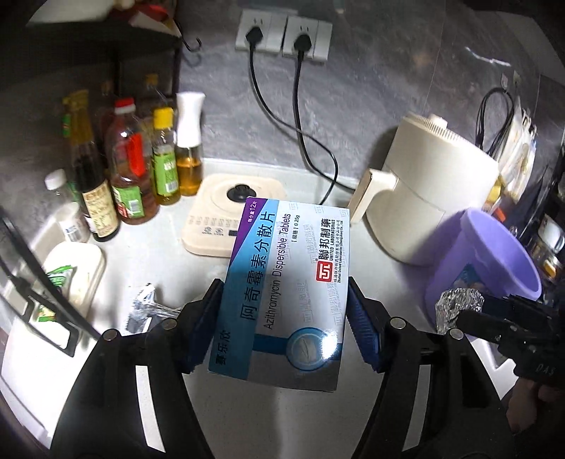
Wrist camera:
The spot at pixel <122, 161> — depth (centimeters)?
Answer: Around 25.7 centimeters
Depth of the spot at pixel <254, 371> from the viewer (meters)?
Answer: Around 0.085 meters
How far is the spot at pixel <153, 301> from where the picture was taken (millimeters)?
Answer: Around 197 millimeters
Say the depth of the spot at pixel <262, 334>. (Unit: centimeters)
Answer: Around 9.4 centimeters
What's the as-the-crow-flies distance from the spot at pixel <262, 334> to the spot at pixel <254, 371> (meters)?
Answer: Around 0.019 meters
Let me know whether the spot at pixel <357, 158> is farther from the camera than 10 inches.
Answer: Yes
